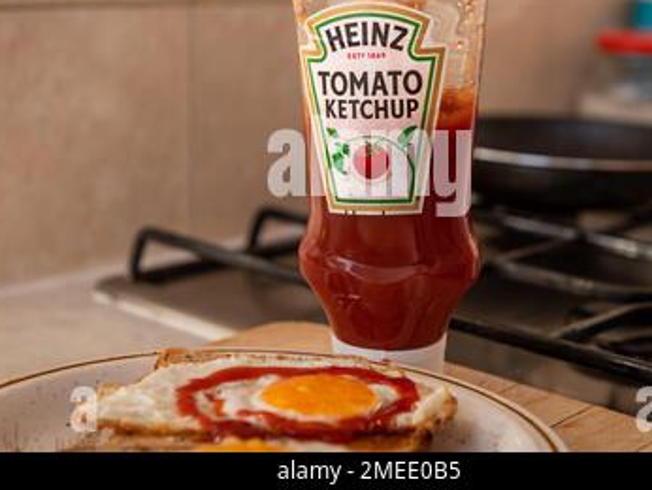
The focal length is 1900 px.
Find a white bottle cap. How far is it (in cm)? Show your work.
Pixel: (400, 357)
Edges: (332, 347), (443, 359)
Span in the image = sqrt((443 - 332)^2 + (359 - 347)^2) = 112 px
Physical span: about 5.0 cm
Distance from the camera = focal length * physical span / span in the image = 1900 * 5.0 / 112 = 84.8 cm
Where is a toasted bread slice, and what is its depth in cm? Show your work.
Pixel: (198, 440)
Edges: (100, 413), (455, 409)
Span in the image = sqrt((455 - 100)^2 + (413 - 409)^2) = 355 px
Physical span: about 13.8 cm
Distance from the camera = focal length * physical span / span in the image = 1900 * 13.8 / 355 = 73.9 cm
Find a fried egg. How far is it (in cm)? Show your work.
Pixel: (272, 398)
Edges: (83, 413), (453, 398)
Span in the image = sqrt((453 - 83)^2 + (413 - 398)^2) = 370 px
Physical span: about 14.7 cm
Distance from the camera = focal length * physical span / span in the image = 1900 * 14.7 / 370 = 75.5 cm
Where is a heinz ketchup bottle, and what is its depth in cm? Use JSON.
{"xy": [389, 140], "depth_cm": 80.1}
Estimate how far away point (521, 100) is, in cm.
143.1
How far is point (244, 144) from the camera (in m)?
1.19
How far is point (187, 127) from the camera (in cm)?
114.4
